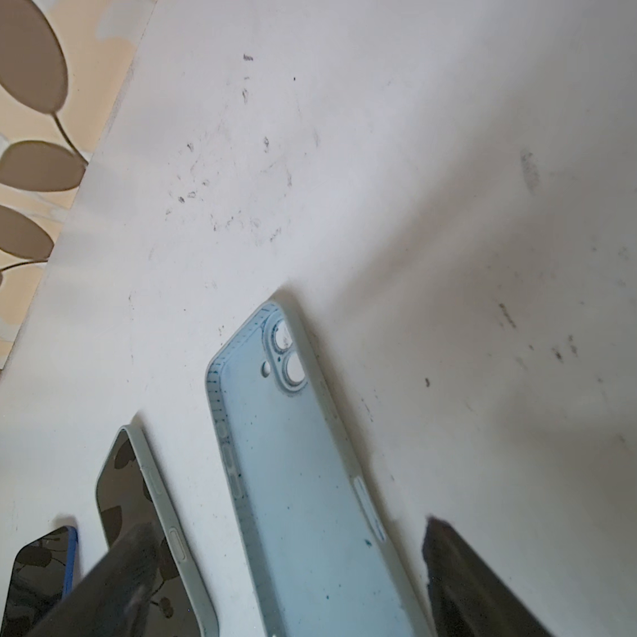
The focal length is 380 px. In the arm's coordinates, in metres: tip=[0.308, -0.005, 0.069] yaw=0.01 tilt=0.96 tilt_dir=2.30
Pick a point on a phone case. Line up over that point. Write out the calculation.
Phone case: at (340, 610)
Where the gripper would land: (403, 505)
Error right in the image ≈ -0.029 m
Error up in the image ≈ -0.042 m
Image right, in the arm's axes = (cos(yaw), sin(yaw)) = (cos(0.01), sin(0.01)) = (1.000, 0.010)
Image up, in the arm's axes = (-sin(yaw), cos(yaw)) = (-0.010, 1.000)
Move = error right × image right + error up × image up = -0.029 × (1.000, 0.010) + (-0.042) × (-0.010, 1.000) = (-0.029, -0.042) m
Goal = tip + move = (0.308, -0.005) + (-0.029, -0.042) = (0.279, -0.047) m
Length of the move = √((-0.029)² + (-0.042)²) = 0.051 m
Lined up to begin with (within 0.02 m)? 0.051 ≥ 0.02, so no
